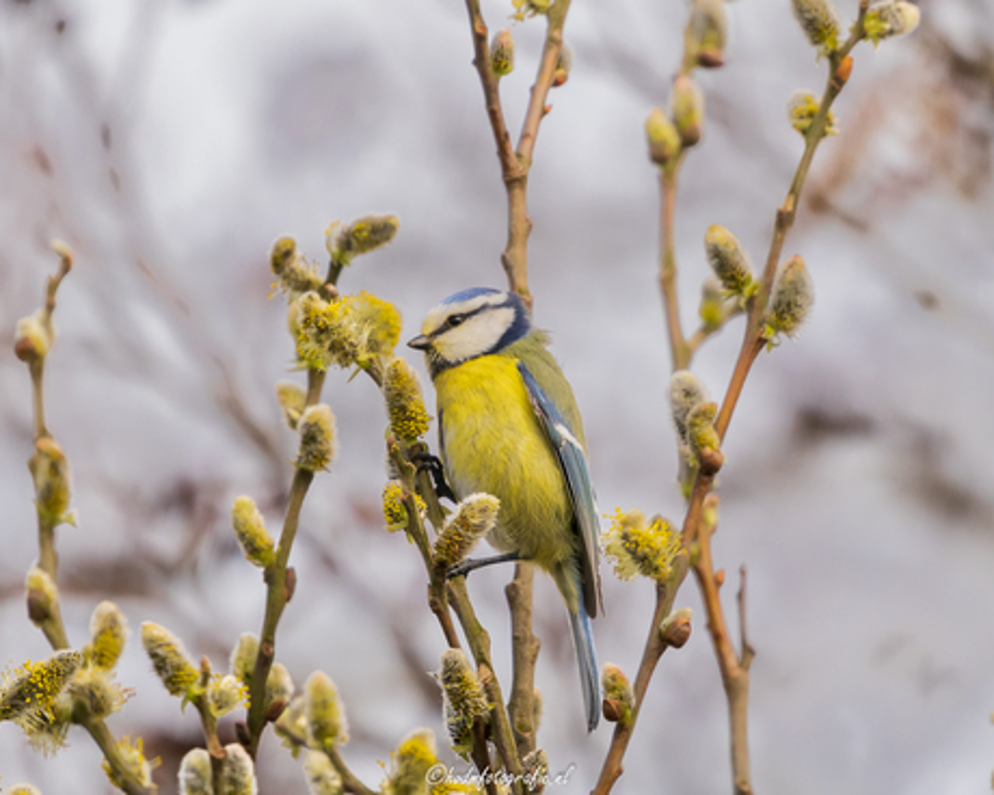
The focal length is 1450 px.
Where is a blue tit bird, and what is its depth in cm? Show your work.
Position in the image: (517, 448)
Opposite edges: (461, 292), (595, 724)
Apparent size = √((595 - 461)² + (724 - 292)²) = 452 px
Physical size ≈ 11.0 cm
Depth = focal length · physical size / apparent size = 1450 · 11.0 / 452 = 35.3 cm
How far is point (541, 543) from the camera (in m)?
0.350
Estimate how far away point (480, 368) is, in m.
0.360
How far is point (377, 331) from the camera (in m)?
0.268
